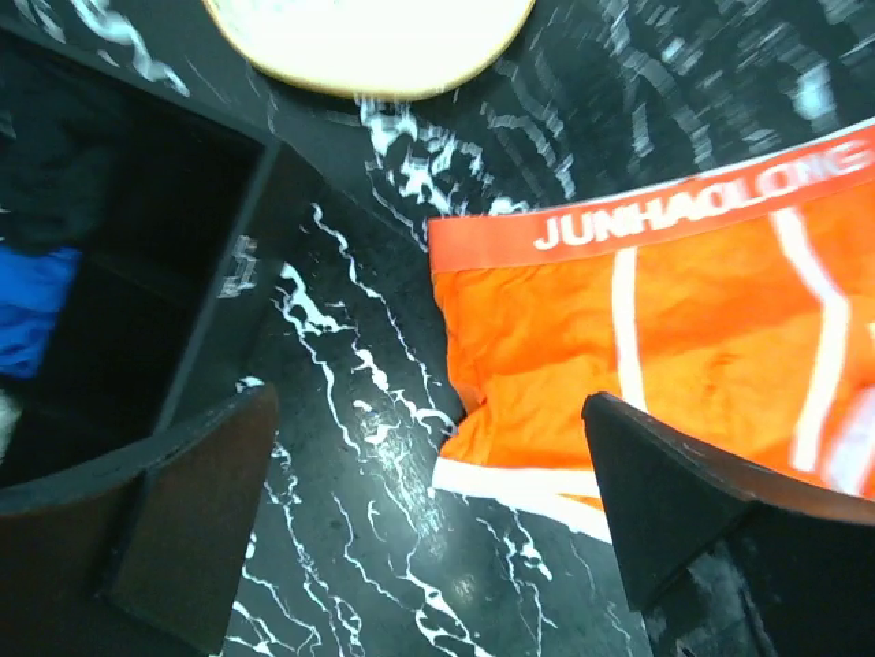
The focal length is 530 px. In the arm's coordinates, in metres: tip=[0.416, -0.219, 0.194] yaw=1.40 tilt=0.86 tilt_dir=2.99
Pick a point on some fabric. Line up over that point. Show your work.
Fabric: pixel (34, 284)
Going straight down, the gripper lands at: (443, 363)
Gap right in the image ~ -0.209 m
Gap up in the image ~ 0.041 m
Image right, in the arm's axes = (cos(yaw), sin(yaw)) = (cos(1.40), sin(1.40)) = (0.170, 0.985)
Image up, in the arm's axes = (-sin(yaw), cos(yaw)) = (-0.985, 0.170)
Move = gap right * image right + gap up * image up = -0.209 * (0.170, 0.985) + 0.041 * (-0.985, 0.170) = (-0.076, -0.199) m
Goal = tip + move = (0.416, -0.219) + (-0.076, -0.199) = (0.340, -0.418) m
Length of the move = sqrt((-0.076)**2 + (-0.199)**2) = 0.213 m
Lined up before the move (within 0.02 m)? 0.213 >= 0.02, so no
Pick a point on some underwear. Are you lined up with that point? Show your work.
Underwear: pixel (708, 297)
Going straight down, the gripper lands at: (443, 363)
Gap right in the image ~ 0.153 m
Gap up in the image ~ 0.039 m
Image right, in the arm's axes = (cos(yaw), sin(yaw)) = (cos(1.40), sin(1.40)) = (0.170, 0.985)
Image up, in the arm's axes = (-sin(yaw), cos(yaw)) = (-0.985, 0.170)
Move = gap right * image right + gap up * image up = 0.153 * (0.170, 0.985) + 0.039 * (-0.985, 0.170) = (-0.012, 0.157) m
Goal = tip + move = (0.416, -0.219) + (-0.012, 0.157) = (0.404, -0.062) m
Length of the move = sqrt((-0.012)**2 + 0.157**2) = 0.157 m
Lined up (within 0.02 m)? 0.157 >= 0.02, so no
